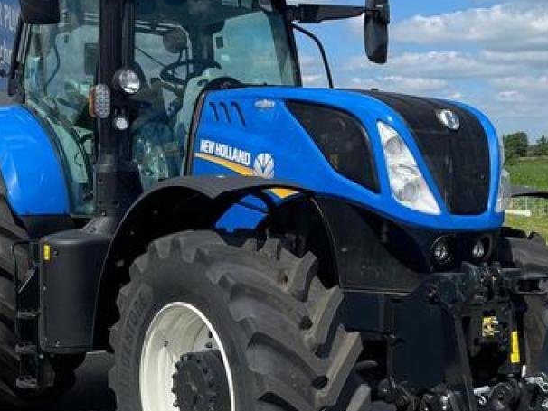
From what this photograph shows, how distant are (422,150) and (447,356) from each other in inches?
35.0

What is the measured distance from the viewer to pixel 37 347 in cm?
491

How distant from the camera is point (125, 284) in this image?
453 cm

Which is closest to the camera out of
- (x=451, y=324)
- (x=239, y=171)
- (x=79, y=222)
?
(x=451, y=324)

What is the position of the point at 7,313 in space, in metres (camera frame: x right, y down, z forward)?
(-1.44, 0.58, 5.01)

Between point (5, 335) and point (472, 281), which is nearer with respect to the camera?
point (472, 281)

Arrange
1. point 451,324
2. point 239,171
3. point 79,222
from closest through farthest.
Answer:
point 451,324 → point 239,171 → point 79,222

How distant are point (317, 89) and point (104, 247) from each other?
1.29 meters

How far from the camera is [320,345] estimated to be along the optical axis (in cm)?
337

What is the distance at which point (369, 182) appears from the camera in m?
3.90

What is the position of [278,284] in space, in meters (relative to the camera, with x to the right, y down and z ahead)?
(0.02, 0.30, 3.53)

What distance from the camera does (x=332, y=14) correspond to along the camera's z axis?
5.65 m

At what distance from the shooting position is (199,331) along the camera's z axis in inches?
158

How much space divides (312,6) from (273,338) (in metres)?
2.80

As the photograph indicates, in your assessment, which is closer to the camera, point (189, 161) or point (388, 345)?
point (388, 345)

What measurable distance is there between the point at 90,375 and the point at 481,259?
351 cm

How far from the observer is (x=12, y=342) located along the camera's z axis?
198 inches

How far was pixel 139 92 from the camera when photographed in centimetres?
493

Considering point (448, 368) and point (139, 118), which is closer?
point (448, 368)

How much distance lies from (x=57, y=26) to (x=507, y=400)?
3299mm

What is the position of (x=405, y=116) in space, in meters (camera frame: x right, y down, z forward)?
(0.56, -0.38, 4.05)

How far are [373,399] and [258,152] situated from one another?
4.03 feet

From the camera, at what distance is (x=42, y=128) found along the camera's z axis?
542cm
